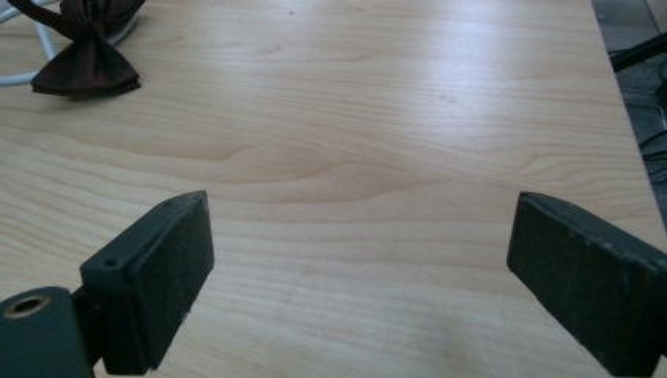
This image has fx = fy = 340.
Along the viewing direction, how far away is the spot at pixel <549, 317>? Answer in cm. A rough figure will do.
13 centimetres

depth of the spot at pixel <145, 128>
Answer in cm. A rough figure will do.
21 centimetres

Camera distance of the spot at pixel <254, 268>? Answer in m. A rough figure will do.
0.15 metres

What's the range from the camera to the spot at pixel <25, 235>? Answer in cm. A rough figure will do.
17 centimetres

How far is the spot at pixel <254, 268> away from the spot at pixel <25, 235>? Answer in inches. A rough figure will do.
5 inches

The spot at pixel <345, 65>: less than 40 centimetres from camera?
Yes

